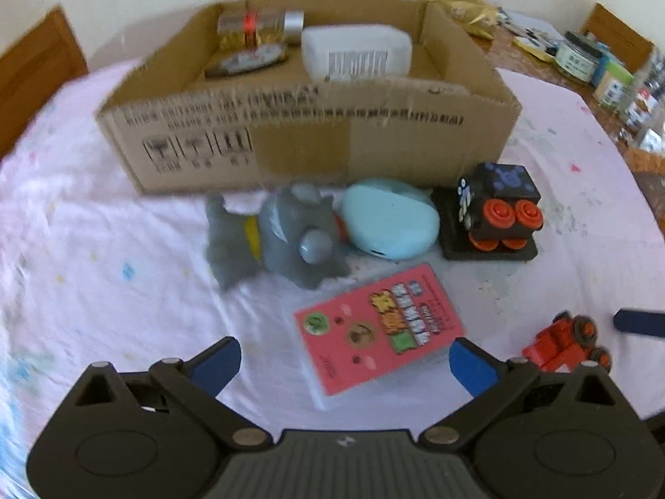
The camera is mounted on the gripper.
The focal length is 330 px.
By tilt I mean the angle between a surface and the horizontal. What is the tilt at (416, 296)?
3°

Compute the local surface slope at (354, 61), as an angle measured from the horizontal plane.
79°

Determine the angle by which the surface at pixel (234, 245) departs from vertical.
66°

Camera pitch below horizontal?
59°

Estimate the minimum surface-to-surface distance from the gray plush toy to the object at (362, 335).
1.1 centimetres

